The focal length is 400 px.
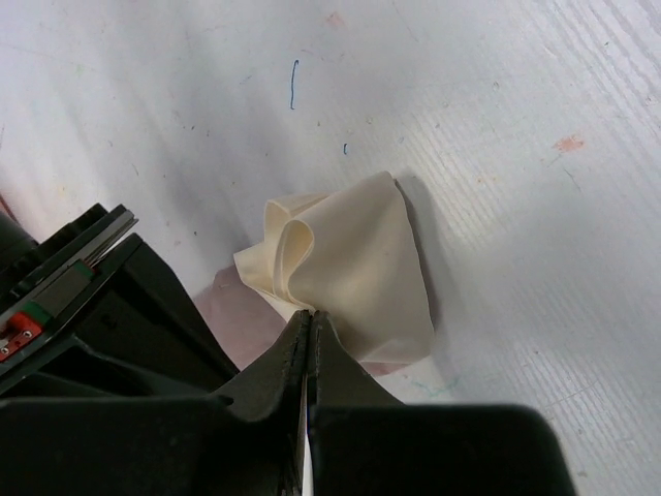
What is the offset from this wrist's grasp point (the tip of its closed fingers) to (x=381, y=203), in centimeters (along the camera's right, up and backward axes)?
(2.6, 4.4, -1.3)

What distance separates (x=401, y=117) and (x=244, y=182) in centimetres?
9.9

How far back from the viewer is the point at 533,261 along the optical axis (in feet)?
0.529

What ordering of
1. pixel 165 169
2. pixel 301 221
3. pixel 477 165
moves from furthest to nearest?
pixel 165 169 → pixel 477 165 → pixel 301 221

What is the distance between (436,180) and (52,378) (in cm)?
16.0

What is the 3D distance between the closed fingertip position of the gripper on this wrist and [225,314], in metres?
0.120

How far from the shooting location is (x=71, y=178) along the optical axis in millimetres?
326

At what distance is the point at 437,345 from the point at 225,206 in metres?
0.145

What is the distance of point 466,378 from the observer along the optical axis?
0.600ft

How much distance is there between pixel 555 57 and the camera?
5.78 inches

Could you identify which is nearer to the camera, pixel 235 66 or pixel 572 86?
pixel 572 86

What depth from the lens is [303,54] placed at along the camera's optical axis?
0.200m

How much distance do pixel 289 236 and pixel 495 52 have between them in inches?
4.27

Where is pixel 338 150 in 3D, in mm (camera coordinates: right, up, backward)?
(0, 50, -198)

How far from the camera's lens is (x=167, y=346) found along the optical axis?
14.1cm

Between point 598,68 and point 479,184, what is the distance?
5.6 cm

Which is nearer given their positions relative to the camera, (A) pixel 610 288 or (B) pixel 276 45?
(A) pixel 610 288

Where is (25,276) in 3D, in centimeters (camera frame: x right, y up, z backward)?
(-9.5, -0.8, -12.2)

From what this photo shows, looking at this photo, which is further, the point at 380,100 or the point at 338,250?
the point at 380,100

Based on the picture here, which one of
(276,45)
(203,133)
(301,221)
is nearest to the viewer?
(301,221)

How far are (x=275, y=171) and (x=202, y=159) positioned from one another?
57 millimetres

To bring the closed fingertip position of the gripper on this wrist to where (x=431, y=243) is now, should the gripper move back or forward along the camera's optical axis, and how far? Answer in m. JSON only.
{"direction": "forward", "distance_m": 0.033}

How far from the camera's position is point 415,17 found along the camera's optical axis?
0.170 meters

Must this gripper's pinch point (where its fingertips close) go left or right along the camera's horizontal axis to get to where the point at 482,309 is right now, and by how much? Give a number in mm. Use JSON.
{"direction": "right", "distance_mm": 71}

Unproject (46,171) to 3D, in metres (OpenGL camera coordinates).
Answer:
(-0.251, 0.069, -0.344)

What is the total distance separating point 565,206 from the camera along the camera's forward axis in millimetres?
152

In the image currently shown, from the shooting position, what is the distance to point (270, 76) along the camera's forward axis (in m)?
0.212
